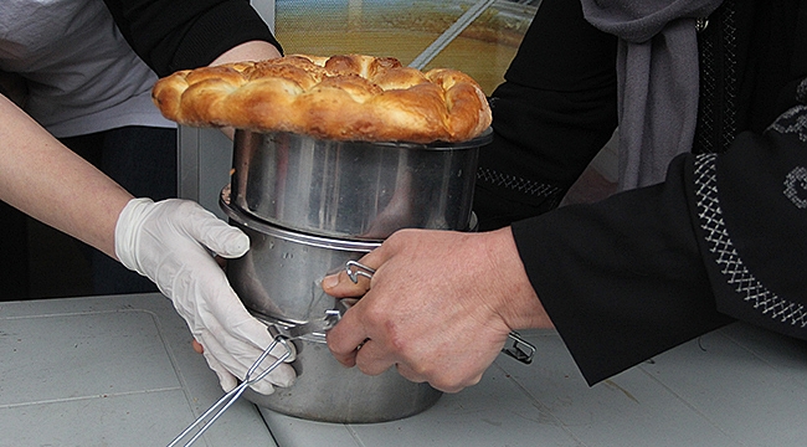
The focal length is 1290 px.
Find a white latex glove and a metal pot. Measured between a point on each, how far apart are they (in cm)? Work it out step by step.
White latex glove: pixel (198, 283), depth: about 98.6 cm
Metal pot: pixel (355, 184), depth: about 89.7 cm
Offset in the image plane: about 14.4 cm
Depth offset = 98.6 - 89.7 = 8.9 cm
Straight-line distance = sqrt(offset in the image plane^2 + depth offset^2) = sqrt(14.4^2 + 8.9^2) = 16.9 cm
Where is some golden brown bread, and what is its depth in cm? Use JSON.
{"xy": [329, 99], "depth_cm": 85.8}
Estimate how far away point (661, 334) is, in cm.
90.6
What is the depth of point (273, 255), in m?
0.931
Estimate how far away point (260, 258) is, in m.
0.943
